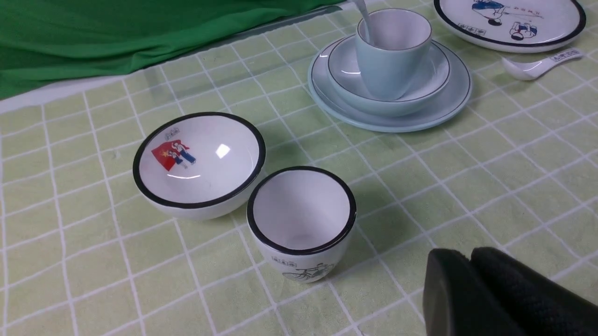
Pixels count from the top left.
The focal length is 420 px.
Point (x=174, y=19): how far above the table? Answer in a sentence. Point (x=174, y=19) is 0.030 m above the table.
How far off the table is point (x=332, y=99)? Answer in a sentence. Measured up from the table, point (x=332, y=99) is at 0.017 m.
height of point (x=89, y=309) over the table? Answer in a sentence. Point (x=89, y=309) is 0.000 m above the table.
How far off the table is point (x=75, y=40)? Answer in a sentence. Point (x=75, y=40) is 0.036 m above the table.
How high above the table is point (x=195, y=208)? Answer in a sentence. Measured up from the table, point (x=195, y=208) is at 0.050 m.
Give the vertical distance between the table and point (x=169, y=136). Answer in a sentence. Measured up from the table, point (x=169, y=136) is at 0.040 m.
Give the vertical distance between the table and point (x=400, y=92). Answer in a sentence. Point (x=400, y=92) is 0.032 m above the table.
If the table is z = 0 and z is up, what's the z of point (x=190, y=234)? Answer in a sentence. Point (x=190, y=234) is 0.000 m above the table.
